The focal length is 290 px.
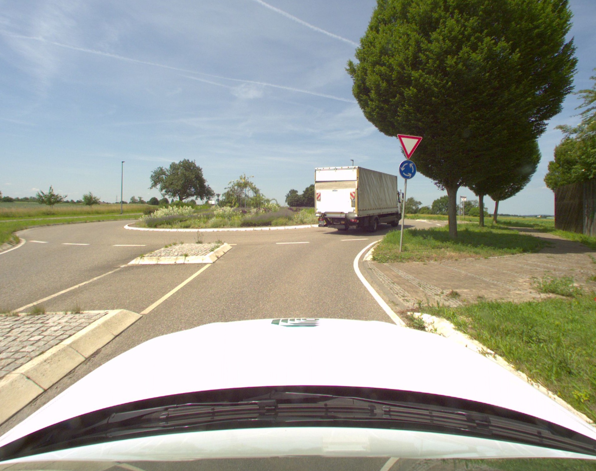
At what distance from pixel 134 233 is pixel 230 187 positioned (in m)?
12.6

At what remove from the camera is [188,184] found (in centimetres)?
6723

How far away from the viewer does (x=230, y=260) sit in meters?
8.47

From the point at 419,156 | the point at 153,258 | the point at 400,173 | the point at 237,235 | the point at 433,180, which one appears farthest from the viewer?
the point at 237,235

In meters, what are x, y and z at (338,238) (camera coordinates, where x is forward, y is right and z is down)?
(14.07, 1.89, 0.13)

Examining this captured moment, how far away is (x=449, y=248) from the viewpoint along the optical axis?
32.9 ft

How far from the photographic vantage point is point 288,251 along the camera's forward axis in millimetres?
10211

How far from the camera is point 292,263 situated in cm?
819

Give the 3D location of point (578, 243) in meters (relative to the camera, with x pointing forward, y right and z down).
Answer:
(12.35, 11.42, 0.29)

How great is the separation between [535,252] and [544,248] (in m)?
1.18

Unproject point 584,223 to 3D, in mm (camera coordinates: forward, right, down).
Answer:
(15981, 15170, -659)

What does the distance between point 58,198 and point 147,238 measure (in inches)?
1445

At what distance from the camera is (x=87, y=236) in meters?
16.4

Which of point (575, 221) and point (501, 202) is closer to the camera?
point (575, 221)

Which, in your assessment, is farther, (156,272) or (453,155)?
(453,155)

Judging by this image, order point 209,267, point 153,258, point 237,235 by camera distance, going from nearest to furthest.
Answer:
point 209,267, point 153,258, point 237,235

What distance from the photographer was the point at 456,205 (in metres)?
11.5

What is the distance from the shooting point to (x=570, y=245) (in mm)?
11551

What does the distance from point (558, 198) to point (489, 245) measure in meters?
14.0

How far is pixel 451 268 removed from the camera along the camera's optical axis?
24.5 feet

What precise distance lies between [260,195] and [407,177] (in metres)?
20.8

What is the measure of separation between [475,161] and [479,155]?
623 millimetres

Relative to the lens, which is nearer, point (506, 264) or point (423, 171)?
point (506, 264)
